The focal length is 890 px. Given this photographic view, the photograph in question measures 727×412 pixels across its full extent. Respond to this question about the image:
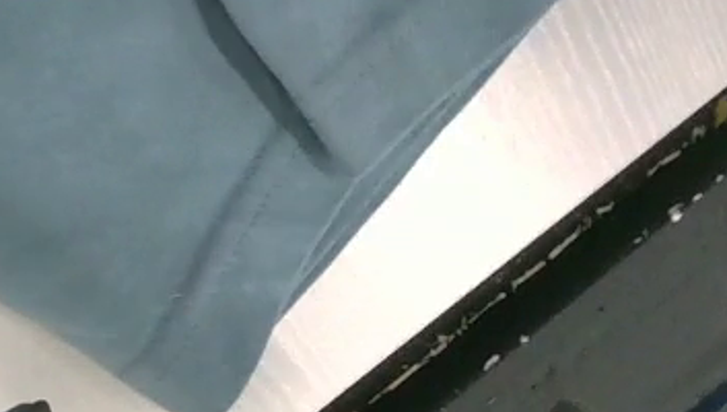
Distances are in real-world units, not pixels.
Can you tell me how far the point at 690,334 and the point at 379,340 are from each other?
0.10 m

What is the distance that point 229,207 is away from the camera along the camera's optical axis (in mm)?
203

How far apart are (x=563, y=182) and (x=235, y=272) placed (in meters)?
0.09

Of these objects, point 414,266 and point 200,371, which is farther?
point 414,266

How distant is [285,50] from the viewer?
19.8 centimetres

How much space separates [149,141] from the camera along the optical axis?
0.635ft

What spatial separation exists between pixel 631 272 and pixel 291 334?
98mm

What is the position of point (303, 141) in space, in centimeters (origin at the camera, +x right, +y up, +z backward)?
(-1.4, 1.4, -20.7)

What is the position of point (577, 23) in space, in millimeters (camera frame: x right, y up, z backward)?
(53, 45, -233)

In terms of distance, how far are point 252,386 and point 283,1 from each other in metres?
0.09

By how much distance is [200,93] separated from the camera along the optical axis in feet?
0.65

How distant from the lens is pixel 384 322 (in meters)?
0.22

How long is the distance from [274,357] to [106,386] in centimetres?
4.1

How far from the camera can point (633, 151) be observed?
0.804 feet

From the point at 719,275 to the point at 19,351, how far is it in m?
0.19

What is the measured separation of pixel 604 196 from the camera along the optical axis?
0.24 m

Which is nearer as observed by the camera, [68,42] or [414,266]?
[68,42]

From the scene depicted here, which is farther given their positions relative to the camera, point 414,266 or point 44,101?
point 414,266

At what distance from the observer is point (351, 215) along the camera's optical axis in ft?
0.71

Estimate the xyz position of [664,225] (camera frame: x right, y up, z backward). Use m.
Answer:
(0.082, -0.006, -0.251)

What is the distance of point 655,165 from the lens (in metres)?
0.25
